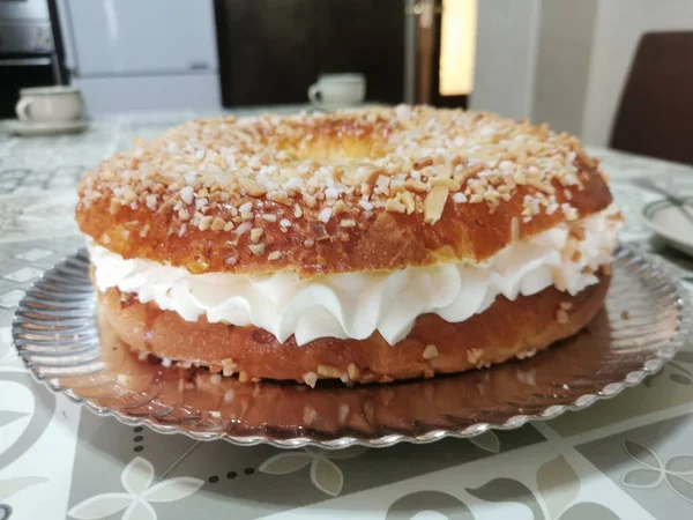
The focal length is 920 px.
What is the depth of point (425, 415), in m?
0.485
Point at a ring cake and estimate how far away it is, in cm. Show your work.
Position in the image: (349, 245)
Edges: (90, 250), (617, 231)
Size in pixels = sqrt((617 - 90)**2 + (250 - 231)**2) = 527 px
Actual size ~ 30.4 cm
Depth = focal length * actual size / size in pixels = 920 * 30.4 / 527 = 53.1 cm
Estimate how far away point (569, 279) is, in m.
0.577
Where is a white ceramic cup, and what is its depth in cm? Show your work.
Position in the image: (50, 104)
Edges: (15, 106), (81, 103)
Size in pixels = sqrt((81 - 15)**2 + (106 - 103)**2) = 66 px
Actual size ~ 9.8 cm
Depth = focal length * actual size / size in pixels = 920 * 9.8 / 66 = 136.6 cm
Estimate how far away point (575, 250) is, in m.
0.580
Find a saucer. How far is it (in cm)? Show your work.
Position in the image: (46, 127)
Edges: (8, 128), (88, 125)
Size in pixels = sqrt((88 - 8)**2 + (128 - 125)**2) = 80 px
Actual size ~ 11.9 cm
Depth = focal length * actual size / size in pixels = 920 * 11.9 / 80 = 136.8 cm
